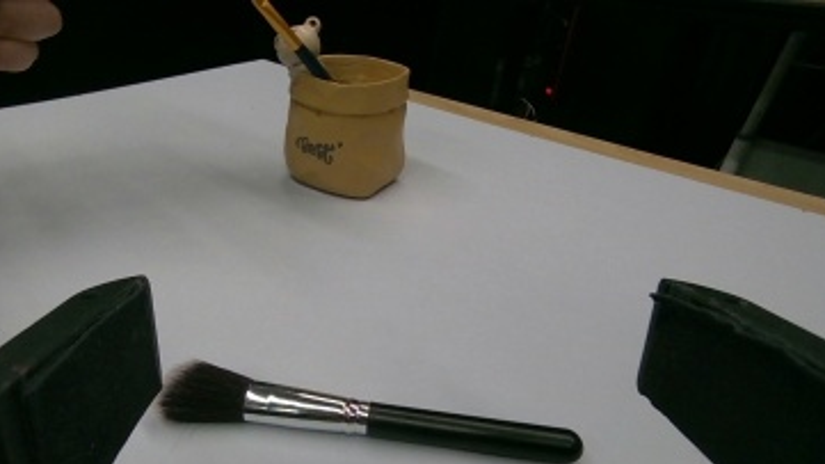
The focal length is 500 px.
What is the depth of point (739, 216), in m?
0.325
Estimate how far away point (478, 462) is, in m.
0.173
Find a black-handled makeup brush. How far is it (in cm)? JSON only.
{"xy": [211, 394], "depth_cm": 18.0}
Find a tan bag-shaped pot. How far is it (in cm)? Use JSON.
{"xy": [346, 117], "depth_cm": 30.5}
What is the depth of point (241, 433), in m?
0.183
